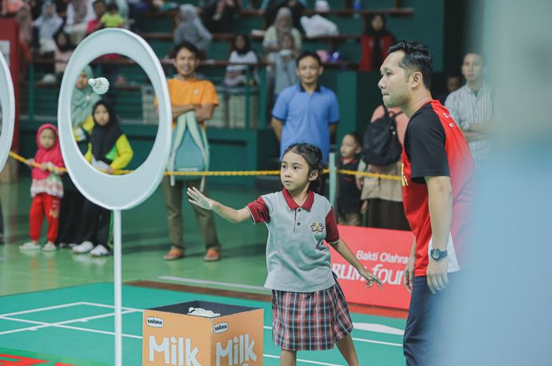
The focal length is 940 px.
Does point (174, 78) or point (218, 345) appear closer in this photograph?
point (218, 345)

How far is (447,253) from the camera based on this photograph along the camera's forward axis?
13.9 ft

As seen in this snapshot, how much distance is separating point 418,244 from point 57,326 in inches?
174

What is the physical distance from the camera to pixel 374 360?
6.96 m

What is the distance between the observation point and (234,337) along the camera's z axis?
5.57m

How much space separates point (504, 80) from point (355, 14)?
67.0 feet

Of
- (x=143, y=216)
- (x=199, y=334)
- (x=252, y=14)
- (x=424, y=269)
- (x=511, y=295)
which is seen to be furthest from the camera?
(x=252, y=14)

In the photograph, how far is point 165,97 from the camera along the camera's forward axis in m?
4.10

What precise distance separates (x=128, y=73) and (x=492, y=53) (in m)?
22.4

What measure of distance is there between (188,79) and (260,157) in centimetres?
820

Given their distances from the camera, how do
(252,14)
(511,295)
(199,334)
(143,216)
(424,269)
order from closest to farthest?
1. (511,295)
2. (424,269)
3. (199,334)
4. (143,216)
5. (252,14)

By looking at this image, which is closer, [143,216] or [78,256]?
[78,256]

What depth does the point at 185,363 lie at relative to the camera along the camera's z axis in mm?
5516

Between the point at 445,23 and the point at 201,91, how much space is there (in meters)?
6.10

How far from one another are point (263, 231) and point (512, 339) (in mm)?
12481

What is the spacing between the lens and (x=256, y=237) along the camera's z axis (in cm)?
1343

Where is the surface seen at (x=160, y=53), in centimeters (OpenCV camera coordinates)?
(-285, -321, 2312)

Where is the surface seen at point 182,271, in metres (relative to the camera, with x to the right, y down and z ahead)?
(-1.06, 1.01, 10.68)

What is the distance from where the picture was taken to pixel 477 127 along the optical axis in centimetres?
902

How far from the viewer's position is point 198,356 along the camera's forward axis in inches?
214

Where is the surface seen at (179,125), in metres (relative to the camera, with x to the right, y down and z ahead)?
(-1.14, -0.68, 11.09)

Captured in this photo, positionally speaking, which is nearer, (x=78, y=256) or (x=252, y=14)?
(x=78, y=256)

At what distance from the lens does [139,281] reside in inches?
397
